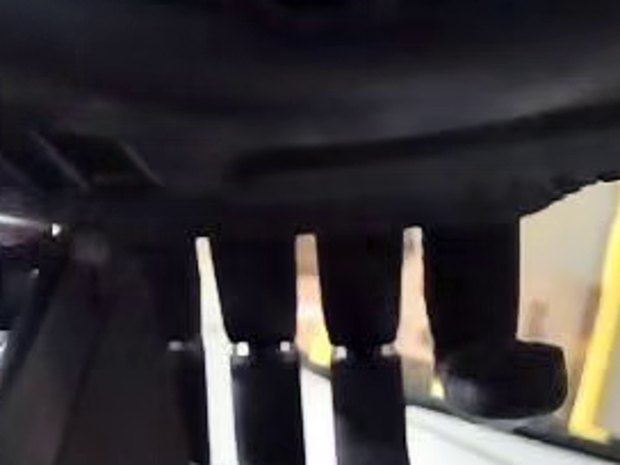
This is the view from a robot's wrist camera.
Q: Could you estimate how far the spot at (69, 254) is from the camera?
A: Roughly 2.5 in
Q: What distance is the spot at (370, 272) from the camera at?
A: Roughly 5.0 in
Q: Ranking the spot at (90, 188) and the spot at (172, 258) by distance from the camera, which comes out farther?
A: The spot at (172, 258)
